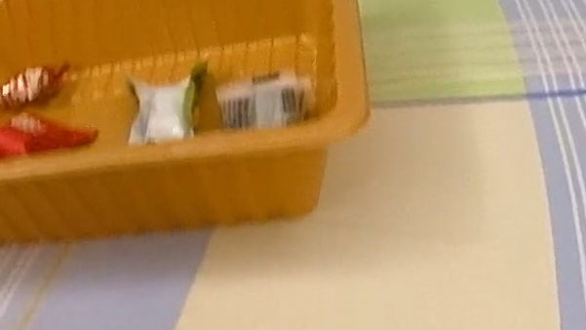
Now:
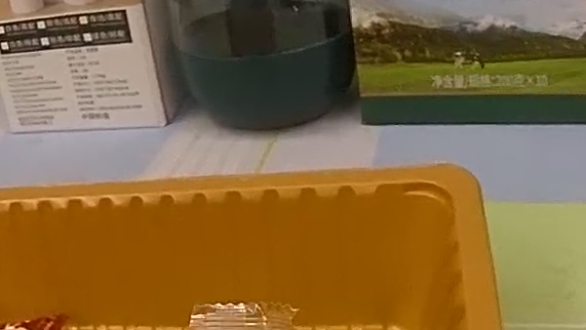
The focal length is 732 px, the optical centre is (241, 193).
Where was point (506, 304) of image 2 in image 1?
[387, 23]
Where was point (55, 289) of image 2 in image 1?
[58, 47]
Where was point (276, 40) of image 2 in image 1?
out of view
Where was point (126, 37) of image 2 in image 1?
out of view
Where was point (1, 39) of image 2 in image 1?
out of view
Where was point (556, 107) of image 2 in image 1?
out of view
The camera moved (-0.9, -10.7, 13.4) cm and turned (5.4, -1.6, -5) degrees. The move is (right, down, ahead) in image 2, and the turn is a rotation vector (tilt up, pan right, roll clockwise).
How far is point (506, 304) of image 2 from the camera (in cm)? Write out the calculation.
Match in image 1: (387, 23)
Lens distortion: too large to triangulate
Depth ≈ 31.9 cm
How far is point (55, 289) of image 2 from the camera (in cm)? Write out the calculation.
Match in image 1: (58, 47)
Lens distortion: too large to triangulate
Depth ≈ 34.4 cm
